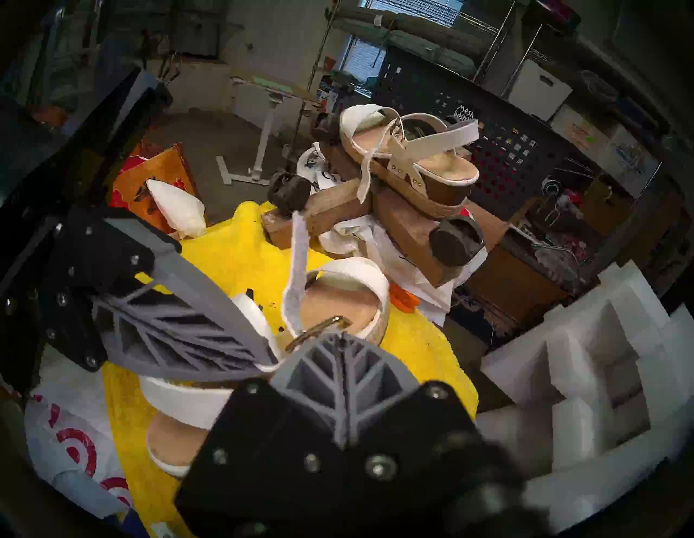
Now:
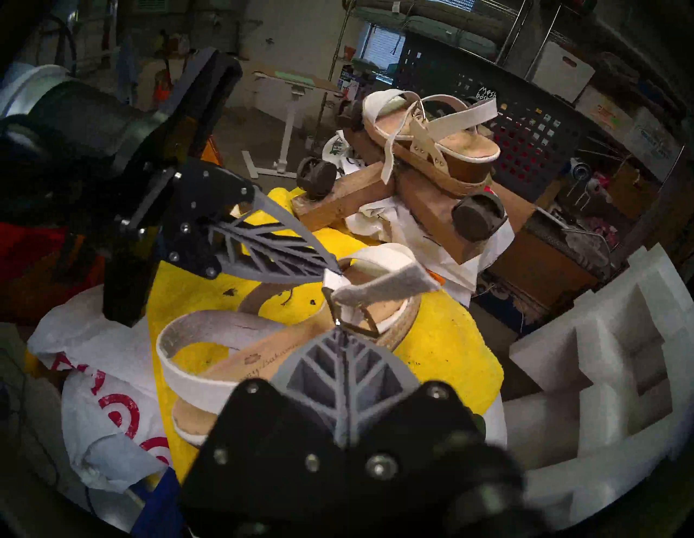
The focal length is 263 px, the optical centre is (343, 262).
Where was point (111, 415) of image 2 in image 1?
[69, 450]
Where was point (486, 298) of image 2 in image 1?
[457, 310]
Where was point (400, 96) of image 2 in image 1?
[379, 111]
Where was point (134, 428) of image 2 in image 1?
[93, 466]
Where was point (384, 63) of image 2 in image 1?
[363, 76]
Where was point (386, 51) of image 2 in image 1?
[366, 64]
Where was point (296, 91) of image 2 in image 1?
[274, 99]
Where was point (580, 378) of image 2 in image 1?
[552, 393]
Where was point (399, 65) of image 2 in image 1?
[379, 79]
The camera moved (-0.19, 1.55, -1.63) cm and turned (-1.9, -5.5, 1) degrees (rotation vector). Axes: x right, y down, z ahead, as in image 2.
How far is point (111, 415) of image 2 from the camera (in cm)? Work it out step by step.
Match in image 1: (69, 450)
Lens distortion: too large to triangulate
Estimated depth ≈ 15.5 cm
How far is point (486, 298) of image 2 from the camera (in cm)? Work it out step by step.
Match in image 1: (457, 310)
Lens distortion: small
With the camera's turn undone = (457, 310) rotated by (1.9, 5.5, -1) degrees = (488, 301)
Parallax in y = 301 - 298 = 3 px, too small to triangulate
Estimated depth ≈ 171.7 cm
